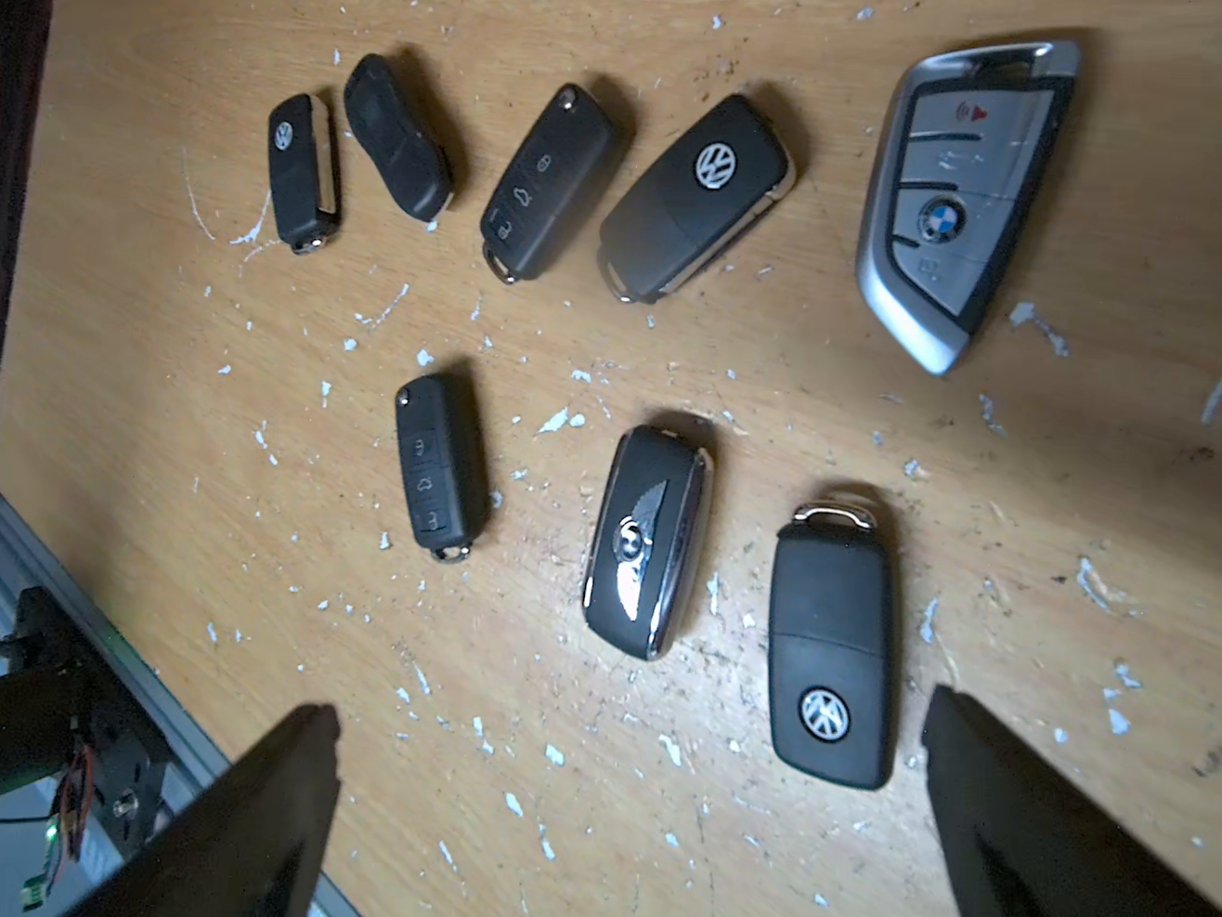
- width across the black VW key located at [837, 655] (centimeters): 3.2
- the black VW key located at [837, 655] distance to camera (centimeters): 16.4
- the winged-badge key located at [639, 538] depth (from camera) (centimeters): 19.2
